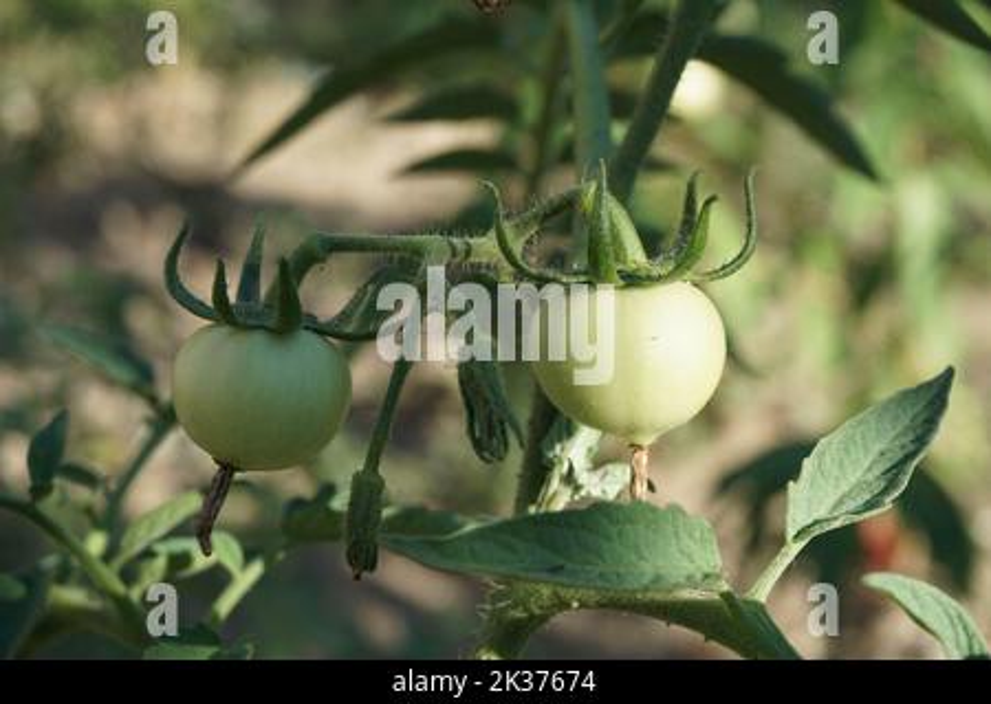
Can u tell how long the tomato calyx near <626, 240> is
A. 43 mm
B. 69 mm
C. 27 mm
A

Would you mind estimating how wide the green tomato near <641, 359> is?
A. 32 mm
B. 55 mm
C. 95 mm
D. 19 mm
A

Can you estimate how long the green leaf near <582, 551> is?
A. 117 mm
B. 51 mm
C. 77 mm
B

